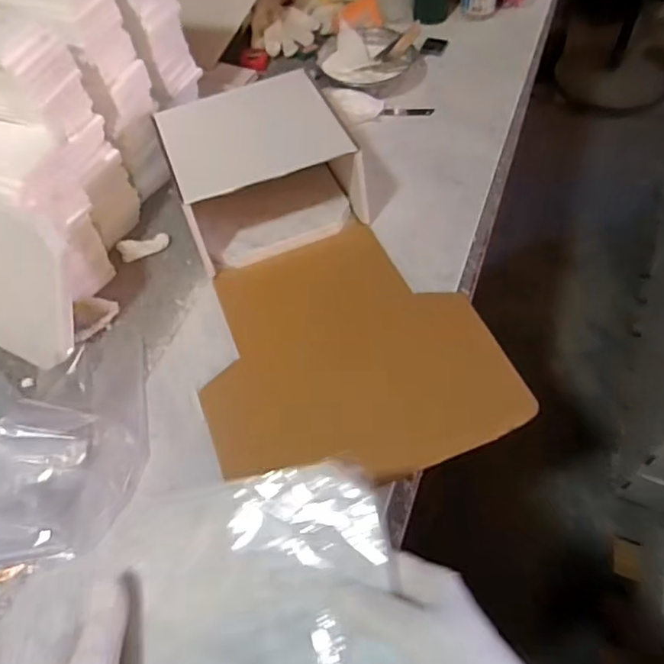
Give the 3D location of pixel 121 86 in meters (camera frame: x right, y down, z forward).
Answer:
(-0.269, -0.315, 0.741)

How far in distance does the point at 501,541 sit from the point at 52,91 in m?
1.228

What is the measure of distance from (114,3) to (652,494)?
1.297 m

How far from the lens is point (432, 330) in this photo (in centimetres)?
70.9

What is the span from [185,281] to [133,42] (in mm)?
326

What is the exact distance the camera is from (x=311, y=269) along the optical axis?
0.766m

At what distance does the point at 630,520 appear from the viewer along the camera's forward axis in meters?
1.522

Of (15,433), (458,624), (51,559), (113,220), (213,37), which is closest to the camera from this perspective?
(458,624)

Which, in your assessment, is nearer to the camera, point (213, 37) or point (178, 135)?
point (178, 135)

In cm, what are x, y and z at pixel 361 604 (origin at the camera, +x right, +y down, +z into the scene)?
(1.9, 17.3, 39.0)

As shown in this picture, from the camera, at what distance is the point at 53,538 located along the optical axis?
1.941 ft

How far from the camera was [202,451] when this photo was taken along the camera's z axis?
2.109 ft

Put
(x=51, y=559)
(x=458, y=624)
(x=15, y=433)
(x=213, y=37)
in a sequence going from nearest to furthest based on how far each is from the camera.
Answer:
(x=458, y=624) < (x=51, y=559) < (x=15, y=433) < (x=213, y=37)

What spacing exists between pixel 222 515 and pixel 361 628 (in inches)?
4.81

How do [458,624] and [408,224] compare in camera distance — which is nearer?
[458,624]

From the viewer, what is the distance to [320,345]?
736 millimetres

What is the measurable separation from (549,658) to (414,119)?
39.89 inches

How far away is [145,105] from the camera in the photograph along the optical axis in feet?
2.618

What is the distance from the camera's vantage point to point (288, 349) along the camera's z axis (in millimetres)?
735

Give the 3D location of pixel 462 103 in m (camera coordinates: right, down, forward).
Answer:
(0.217, -0.380, 0.967)

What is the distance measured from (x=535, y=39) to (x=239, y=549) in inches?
41.19

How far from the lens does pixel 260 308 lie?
744mm
